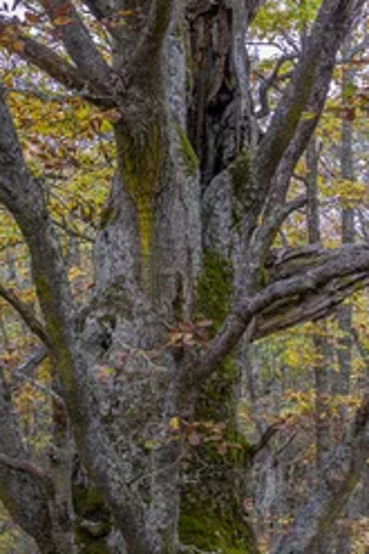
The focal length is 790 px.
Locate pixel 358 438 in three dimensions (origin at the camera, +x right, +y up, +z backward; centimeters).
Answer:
(99, -93, -455)

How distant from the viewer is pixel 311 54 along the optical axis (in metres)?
4.74

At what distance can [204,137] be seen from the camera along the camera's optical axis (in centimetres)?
639

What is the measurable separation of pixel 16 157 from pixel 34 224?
30 centimetres

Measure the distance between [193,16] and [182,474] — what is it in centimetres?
360

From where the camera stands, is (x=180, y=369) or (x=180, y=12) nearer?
(x=180, y=369)

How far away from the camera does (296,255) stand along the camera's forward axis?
6060 mm

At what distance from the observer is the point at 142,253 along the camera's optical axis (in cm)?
539

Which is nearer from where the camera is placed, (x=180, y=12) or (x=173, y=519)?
(x=173, y=519)

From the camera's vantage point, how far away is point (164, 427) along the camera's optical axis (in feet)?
14.2

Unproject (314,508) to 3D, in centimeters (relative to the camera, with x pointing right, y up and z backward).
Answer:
(74, -132, -453)

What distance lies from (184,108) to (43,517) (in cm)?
323

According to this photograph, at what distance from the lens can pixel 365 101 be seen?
494cm

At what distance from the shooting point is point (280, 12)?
29.1ft

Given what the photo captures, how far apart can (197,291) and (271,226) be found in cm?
132

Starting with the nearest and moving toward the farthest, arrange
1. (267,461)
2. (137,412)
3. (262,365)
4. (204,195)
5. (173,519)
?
1. (173,519)
2. (137,412)
3. (204,195)
4. (267,461)
5. (262,365)

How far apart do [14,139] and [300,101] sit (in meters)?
2.16

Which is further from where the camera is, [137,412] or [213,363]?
[137,412]

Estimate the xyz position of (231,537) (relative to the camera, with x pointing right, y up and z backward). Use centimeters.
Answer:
(31, -177, -534)

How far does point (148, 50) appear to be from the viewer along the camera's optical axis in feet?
14.5

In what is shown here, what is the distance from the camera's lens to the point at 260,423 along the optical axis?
33.3ft

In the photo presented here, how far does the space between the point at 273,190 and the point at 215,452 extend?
71.5 inches

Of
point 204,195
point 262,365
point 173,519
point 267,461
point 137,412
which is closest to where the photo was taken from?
point 173,519
